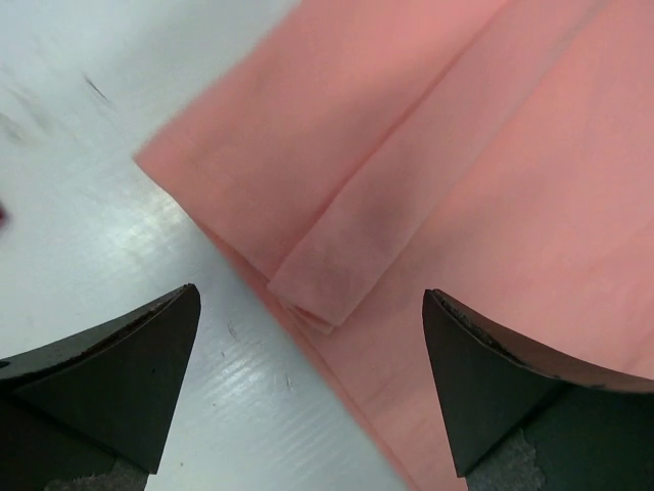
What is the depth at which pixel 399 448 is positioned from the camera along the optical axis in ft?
0.69

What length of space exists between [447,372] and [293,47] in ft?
0.46

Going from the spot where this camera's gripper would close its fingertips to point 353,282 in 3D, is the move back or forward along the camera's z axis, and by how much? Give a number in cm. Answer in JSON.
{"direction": "forward", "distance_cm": 3.5}

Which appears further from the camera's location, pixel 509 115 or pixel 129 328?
pixel 509 115

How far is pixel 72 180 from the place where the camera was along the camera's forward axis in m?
0.17

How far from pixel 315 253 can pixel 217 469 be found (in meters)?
0.12

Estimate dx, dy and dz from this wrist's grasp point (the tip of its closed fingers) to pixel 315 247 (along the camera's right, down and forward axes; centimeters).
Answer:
(0.1, -1.8, 2.9)

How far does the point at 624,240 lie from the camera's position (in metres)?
0.21

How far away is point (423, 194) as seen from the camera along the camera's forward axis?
18.5cm

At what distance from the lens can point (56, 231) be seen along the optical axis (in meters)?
0.17

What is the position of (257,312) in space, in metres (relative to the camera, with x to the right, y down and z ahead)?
(-0.033, 0.031, 0.192)

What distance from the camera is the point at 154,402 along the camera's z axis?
0.359 ft

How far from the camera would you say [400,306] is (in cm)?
19.7

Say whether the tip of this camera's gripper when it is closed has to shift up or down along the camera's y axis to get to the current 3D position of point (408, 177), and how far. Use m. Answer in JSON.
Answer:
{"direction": "up", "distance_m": 0.050}

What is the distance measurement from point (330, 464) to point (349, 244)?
0.386 ft

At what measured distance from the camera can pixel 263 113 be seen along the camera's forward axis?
173 millimetres

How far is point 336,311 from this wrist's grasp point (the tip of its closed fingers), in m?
0.04

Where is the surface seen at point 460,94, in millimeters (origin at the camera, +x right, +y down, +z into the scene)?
(61, -69, 179)

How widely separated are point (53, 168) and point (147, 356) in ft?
0.38

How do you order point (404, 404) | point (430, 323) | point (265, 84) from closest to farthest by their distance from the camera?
point (430, 323), point (265, 84), point (404, 404)

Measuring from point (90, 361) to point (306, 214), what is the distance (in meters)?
0.12

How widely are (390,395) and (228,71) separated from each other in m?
0.17

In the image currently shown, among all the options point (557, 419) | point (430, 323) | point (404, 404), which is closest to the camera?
point (557, 419)

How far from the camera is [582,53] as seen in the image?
18.9 cm

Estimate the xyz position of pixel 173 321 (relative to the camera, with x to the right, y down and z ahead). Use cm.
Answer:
(-4.7, 2.3, 12.3)

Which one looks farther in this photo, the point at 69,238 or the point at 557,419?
the point at 69,238
